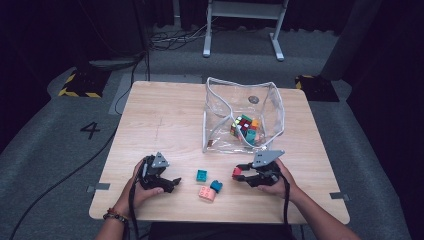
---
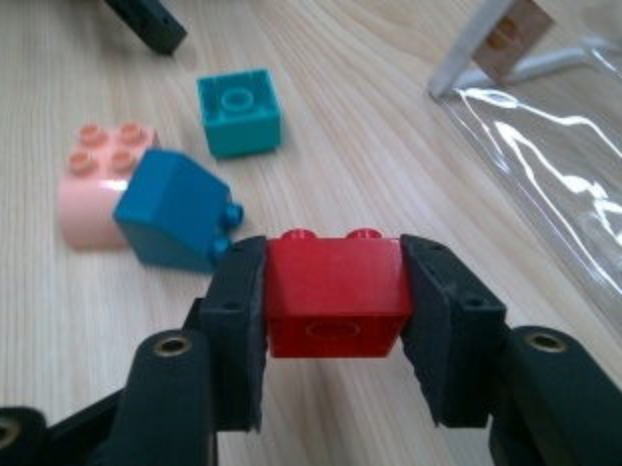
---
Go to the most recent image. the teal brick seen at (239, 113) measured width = 3.2 cm
